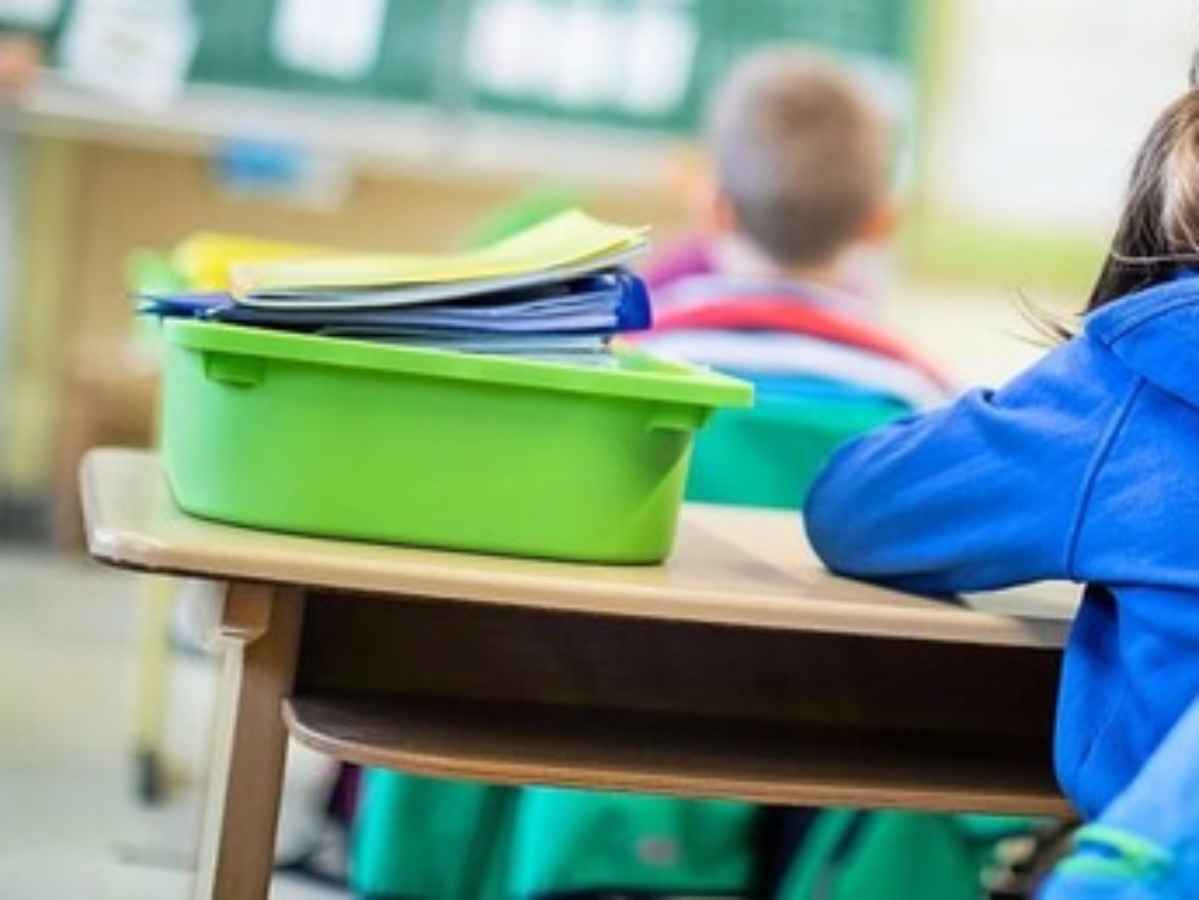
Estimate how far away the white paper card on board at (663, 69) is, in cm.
581.6
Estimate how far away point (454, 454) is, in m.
1.629
